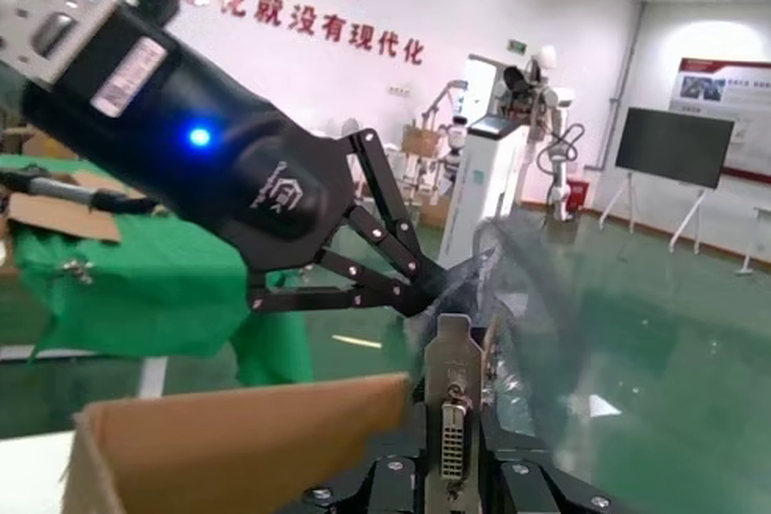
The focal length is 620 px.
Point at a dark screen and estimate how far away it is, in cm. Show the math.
Position in the image: (669, 149)
Edge pixels: (615, 162), (715, 188)
Span in pixels = √((715 − 615)² + (188 − 162)²) = 103 px
Physical span ≈ 118.5 cm
Distance from the camera = focal length × physical span / span in pixels = 620 × 118.5 / 103 = 713.3 cm
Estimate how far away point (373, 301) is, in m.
0.327
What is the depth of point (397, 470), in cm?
11.9
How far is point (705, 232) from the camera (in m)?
6.890
